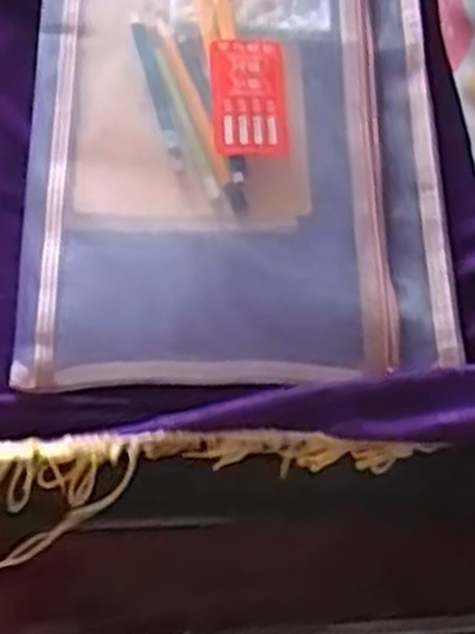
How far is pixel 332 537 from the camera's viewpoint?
1.824ft

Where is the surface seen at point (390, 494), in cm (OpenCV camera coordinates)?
(8.2, 9.4, 54.0)

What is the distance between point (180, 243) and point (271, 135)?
0.08 m

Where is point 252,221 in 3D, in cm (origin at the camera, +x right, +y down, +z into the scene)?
(0.8, -5.5, 54.9)

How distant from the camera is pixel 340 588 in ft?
1.87

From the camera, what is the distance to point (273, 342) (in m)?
0.53

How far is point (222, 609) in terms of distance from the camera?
576 millimetres

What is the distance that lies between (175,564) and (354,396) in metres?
0.14

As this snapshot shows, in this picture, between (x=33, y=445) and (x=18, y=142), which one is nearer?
(x=33, y=445)

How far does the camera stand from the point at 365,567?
0.56m

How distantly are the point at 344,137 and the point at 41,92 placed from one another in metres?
0.18

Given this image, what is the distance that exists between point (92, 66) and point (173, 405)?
0.21 metres

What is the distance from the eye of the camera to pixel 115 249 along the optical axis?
1.767 ft

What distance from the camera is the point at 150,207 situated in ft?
1.79

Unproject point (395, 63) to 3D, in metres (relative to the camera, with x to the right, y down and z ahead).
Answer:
(0.098, -0.157, 0.581)

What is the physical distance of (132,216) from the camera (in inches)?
21.47

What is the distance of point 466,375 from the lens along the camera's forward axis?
523 mm

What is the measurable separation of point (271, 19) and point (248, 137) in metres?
0.09

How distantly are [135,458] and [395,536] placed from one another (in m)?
0.15
